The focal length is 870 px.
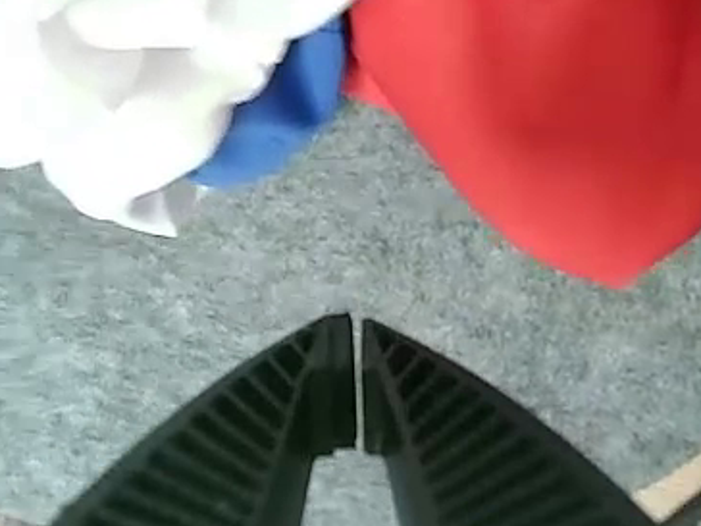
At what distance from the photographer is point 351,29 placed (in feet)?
0.600

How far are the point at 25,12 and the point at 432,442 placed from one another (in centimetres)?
8.9

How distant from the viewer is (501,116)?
0.162m

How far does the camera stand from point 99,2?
0.466ft

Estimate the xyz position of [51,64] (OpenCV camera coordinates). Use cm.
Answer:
(-4.8, -3.2, 14.2)

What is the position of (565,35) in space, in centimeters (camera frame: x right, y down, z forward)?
(3.8, -4.0, 15.0)

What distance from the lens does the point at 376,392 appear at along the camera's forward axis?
0.392ft

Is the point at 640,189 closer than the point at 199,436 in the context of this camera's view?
No

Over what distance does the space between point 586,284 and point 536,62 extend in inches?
3.57

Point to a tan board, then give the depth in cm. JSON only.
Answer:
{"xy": [686, 482], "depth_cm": 24.0}

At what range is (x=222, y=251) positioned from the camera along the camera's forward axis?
9.82 inches

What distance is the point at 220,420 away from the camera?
0.108 m

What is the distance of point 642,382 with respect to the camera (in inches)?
9.15

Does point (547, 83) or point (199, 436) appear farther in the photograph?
point (547, 83)

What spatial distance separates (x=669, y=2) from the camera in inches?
5.89

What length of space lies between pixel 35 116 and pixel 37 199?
10.1cm

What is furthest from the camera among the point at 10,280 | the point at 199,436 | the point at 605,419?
the point at 10,280

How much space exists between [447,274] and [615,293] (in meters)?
0.045
